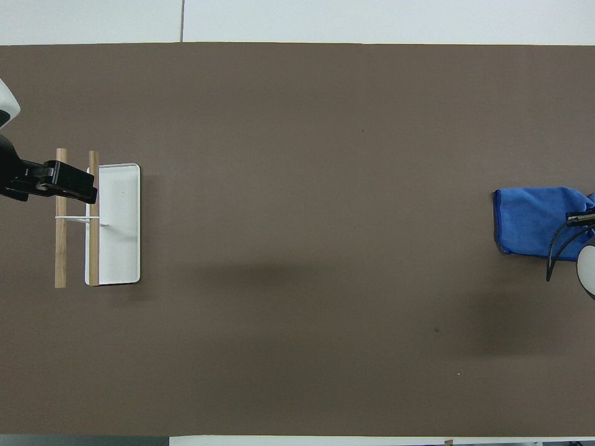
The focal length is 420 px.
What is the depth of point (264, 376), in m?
0.819
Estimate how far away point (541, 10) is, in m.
0.913
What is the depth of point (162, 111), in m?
0.882
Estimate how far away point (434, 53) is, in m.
0.893
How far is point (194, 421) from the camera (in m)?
0.812
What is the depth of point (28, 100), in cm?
88.7
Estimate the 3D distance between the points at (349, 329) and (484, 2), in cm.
74.9
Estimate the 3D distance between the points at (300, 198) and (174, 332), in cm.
35.9
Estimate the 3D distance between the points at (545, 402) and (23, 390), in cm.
100.3
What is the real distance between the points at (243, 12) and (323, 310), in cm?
65.6
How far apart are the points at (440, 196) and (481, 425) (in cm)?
45.0
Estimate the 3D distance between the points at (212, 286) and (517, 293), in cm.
60.6
